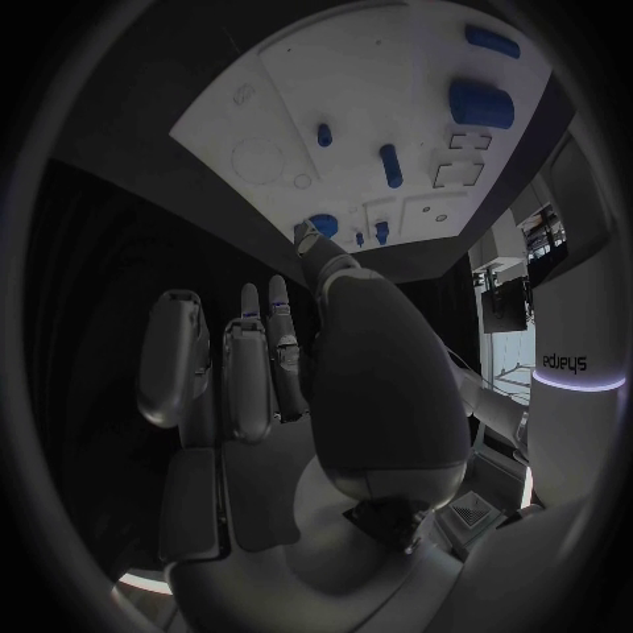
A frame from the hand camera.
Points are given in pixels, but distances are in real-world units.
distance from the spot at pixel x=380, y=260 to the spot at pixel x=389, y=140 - 358 mm.
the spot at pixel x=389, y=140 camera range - 137 mm.
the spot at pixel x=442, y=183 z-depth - 173 mm.
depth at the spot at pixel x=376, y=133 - 132 mm.
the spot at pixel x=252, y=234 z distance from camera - 316 mm.
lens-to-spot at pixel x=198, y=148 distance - 133 mm.
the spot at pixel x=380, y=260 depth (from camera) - 476 mm.
